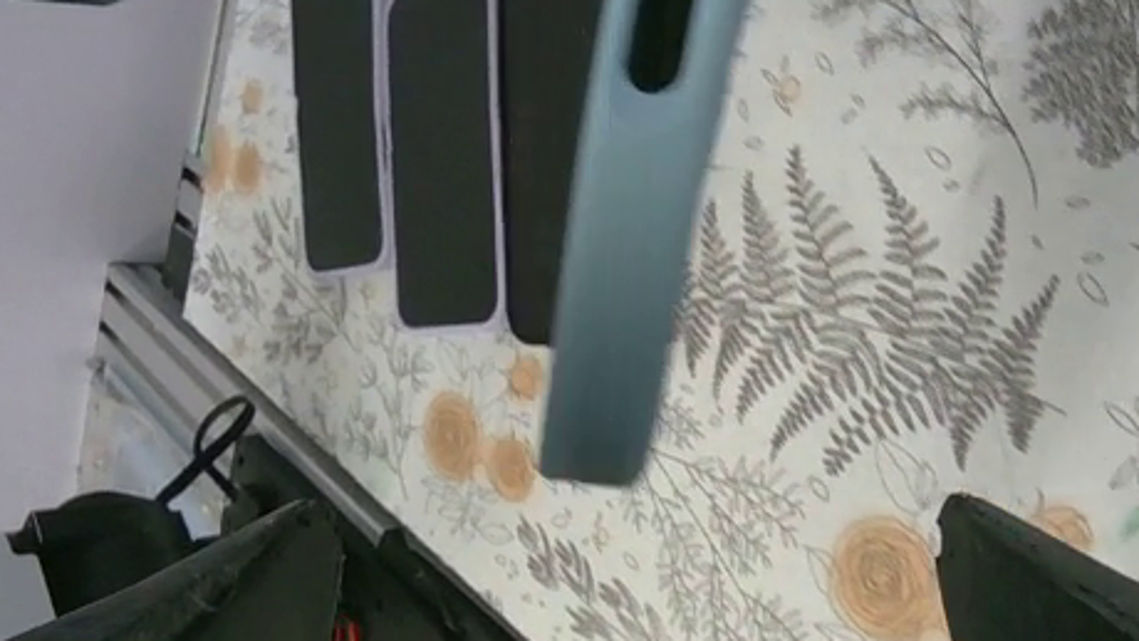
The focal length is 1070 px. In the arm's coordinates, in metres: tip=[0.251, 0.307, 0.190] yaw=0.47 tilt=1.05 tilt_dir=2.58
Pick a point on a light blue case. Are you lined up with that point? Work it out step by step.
Light blue case: at (620, 367)
Spot straight below the gripper: (1108, 438)
Error right in the picture ≈ 0.028 m (as if seen from straight overhead; perspective puts the point's pixel left of the landing spot)
Error up in the picture ≈ 0.023 m
Picture right, in the arm's axes = (cos(yaw), sin(yaw)) = (cos(0.47), sin(0.47)) = (0.892, 0.453)
Picture up, in the arm's axes = (-sin(yaw), cos(yaw)) = (-0.453, 0.892)
Move = error right * picture right + error up * picture up = 0.028 * (0.892, 0.453) + 0.023 * (-0.453, 0.892) = (0.015, 0.033) m
Target = tip + move = (0.251, 0.307) + (0.015, 0.033) = (0.266, 0.340) m
Length of the move = sqrt(0.015^2 + 0.033^2) = 0.036 m
Lined up (within 0.02 m)? 0.036 >= 0.02, so no
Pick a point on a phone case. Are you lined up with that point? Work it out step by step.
Phone case: at (335, 8)
Spot straight below the gripper: (1108, 438)
Error right in the picture ≈ -0.339 m
Error up in the picture ≈ 0.185 m
Picture right, in the arm's axes = (cos(yaw), sin(yaw)) = (cos(0.47), sin(0.47)) = (0.892, 0.453)
Picture up, in the arm's axes = (-sin(yaw), cos(yaw)) = (-0.453, 0.892)
Move = error right * picture right + error up * picture up = -0.339 * (0.892, 0.453) + 0.185 * (-0.453, 0.892) = (-0.386, 0.011) m
Target = tip + move = (0.251, 0.307) + (-0.386, 0.011) = (-0.135, 0.318) m
Length of the move = sqrt((-0.386)^2 + 0.011^2) = 0.386 m
Lined up (within 0.02 m)? 0.386 >= 0.02, so no
